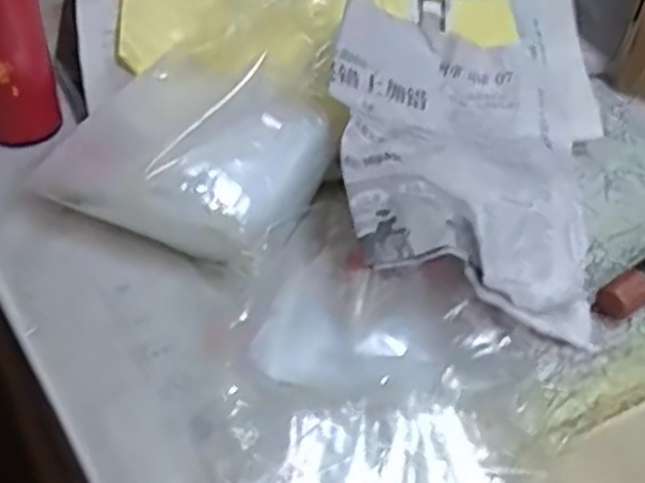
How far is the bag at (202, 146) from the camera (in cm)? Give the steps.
Endpoints: (32, 171), (326, 169)
Actual size ~ 21.4 cm
Size in pixels = sqrt((326 - 32)**2 + (171 - 169)**2) = 294 px
Focal length ~ 780 px
Distance from the camera = focal length * actual size / size in pixels = 780 * 21.4 / 294 = 56.8 cm
